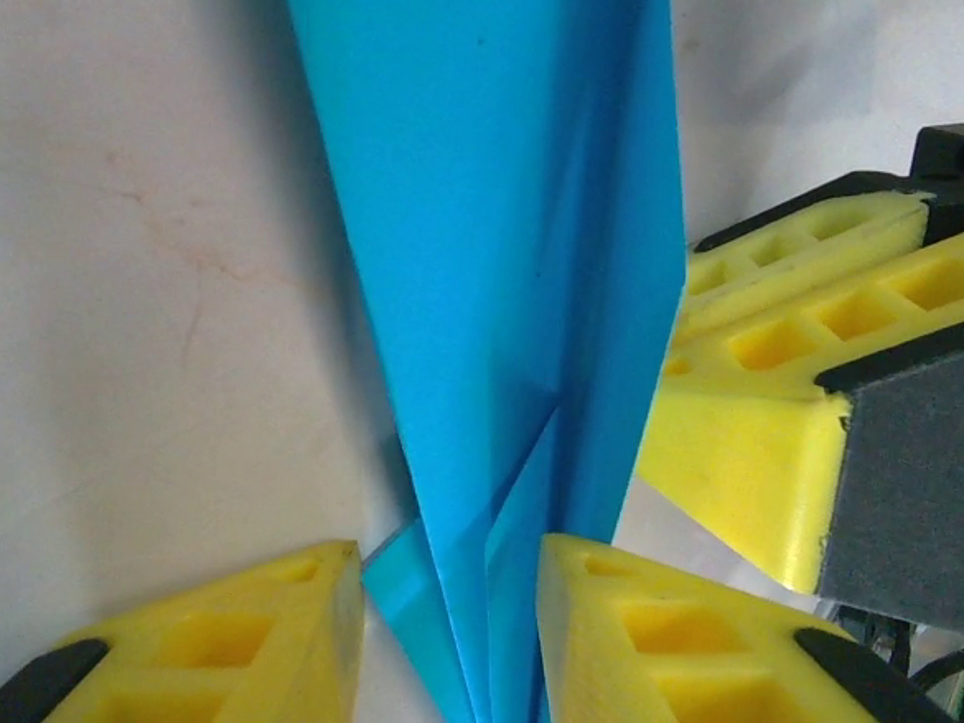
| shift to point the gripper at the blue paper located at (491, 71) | 0.2 inches right; 2.6 inches up. |
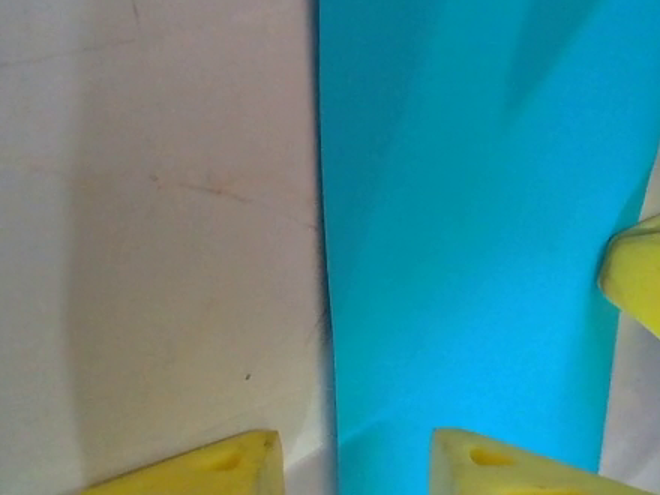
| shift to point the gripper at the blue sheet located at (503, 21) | 0.9 inches right; 2.5 inches up. |
